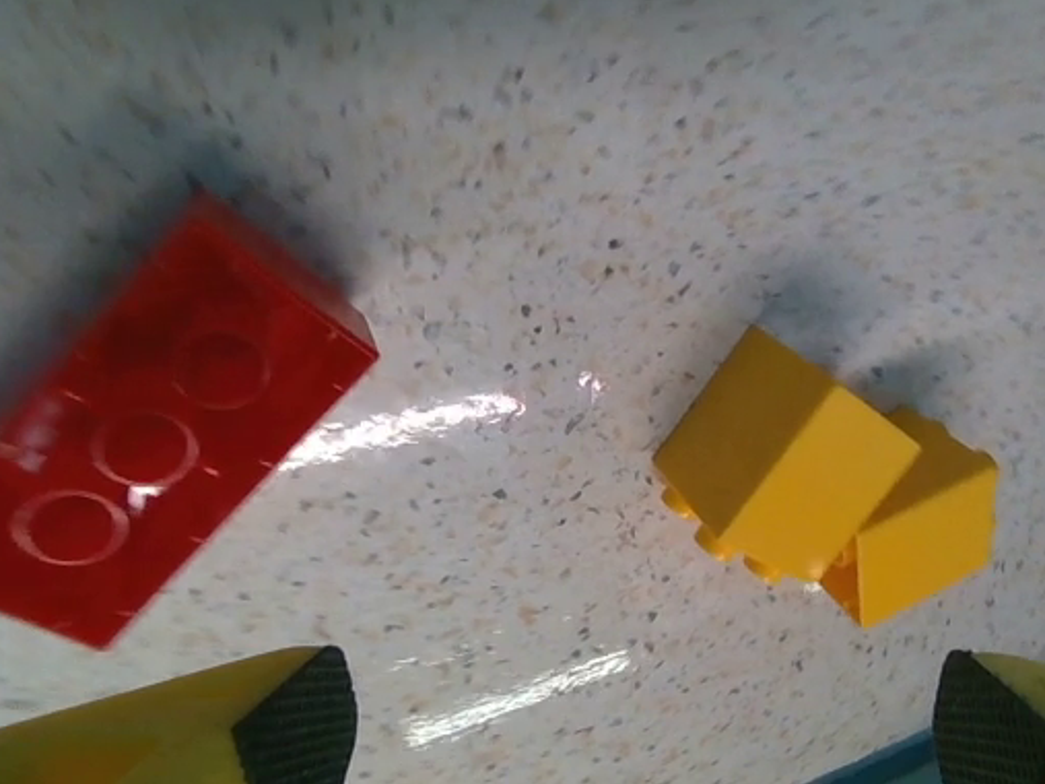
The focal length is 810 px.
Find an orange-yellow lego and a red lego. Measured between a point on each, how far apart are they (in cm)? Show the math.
Orange-yellow lego: at (835, 494), depth ≈ 16.3 cm
Red lego: at (223, 353), depth ≈ 11.3 cm
Difference in the image plane ≈ 10.3 cm
Depth difference = 16.3 - 11.3 = 5.0 cm
Straight-line distance = √(difference in the image plane² + depth difference²) = √(10.3² + 5.0²) = 11.4 cm
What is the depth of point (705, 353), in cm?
17.4
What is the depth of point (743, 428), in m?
0.164
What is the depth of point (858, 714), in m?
0.261
